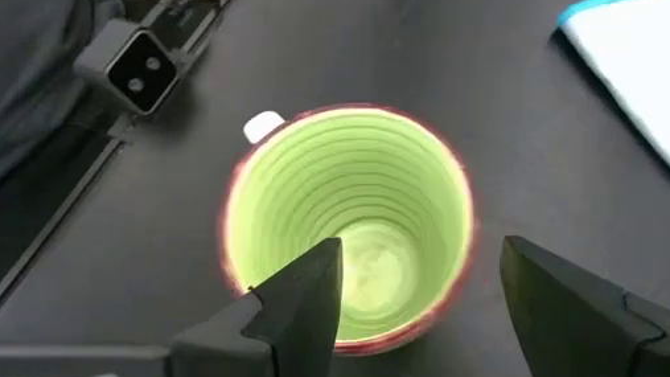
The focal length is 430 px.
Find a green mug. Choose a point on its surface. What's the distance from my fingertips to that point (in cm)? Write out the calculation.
Where the fingertips would meet: pixel (421, 253), depth ≈ 10.9 cm
Green mug: pixel (346, 173), depth ≈ 18.7 cm
Ahead = object depth - fingertip depth = 18.7 - 10.9 = 7.8 cm
Right of the fingertips ≈ -2.5 cm
Down from the fingertips ≈ -2.1 cm
Total distance = √(ahead² + right² + down²) = √(7.8² + (-2.5)² + (-2.1)²) = 8.5 cm
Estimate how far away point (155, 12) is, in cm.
29.2
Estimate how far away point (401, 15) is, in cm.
31.8
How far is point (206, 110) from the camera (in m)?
0.297
